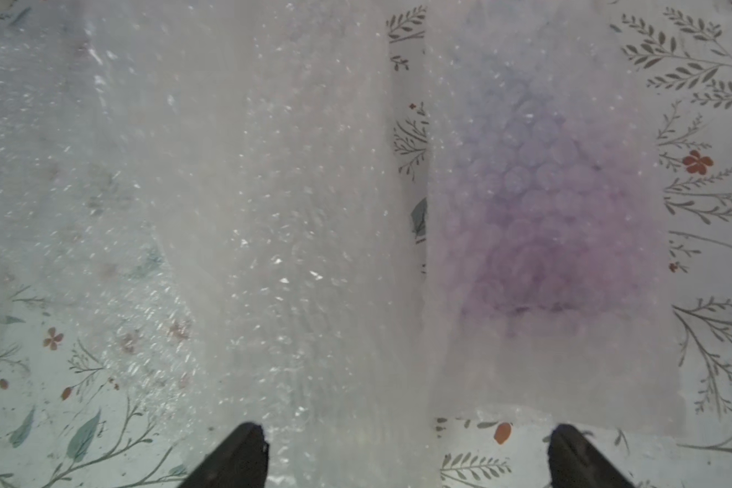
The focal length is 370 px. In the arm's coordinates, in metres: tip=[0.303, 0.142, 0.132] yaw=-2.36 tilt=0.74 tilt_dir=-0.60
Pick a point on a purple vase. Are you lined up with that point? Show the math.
Purple vase: at (530, 216)
Where the gripper would land if lowered vertically: (443, 391)
Error right in the image ~ 0.037 m
Error up in the image ~ 0.063 m
Image right, in the arm's axes = (cos(yaw), sin(yaw)) = (cos(-2.36), sin(-2.36)) = (-0.710, -0.704)
Image up, in the arm's axes = (-sin(yaw), cos(yaw)) = (0.704, -0.710)
Move = error right * image right + error up * image up = 0.037 * (-0.710, -0.704) + 0.063 * (0.704, -0.710) = (0.018, -0.071) m
Goal = tip + move = (0.303, 0.142) + (0.018, -0.071) = (0.321, 0.071) m
Length of the move = sqrt(0.018**2 + (-0.071)**2) = 0.073 m
Lined up (within 0.02 m)? 0.073 >= 0.02, so no
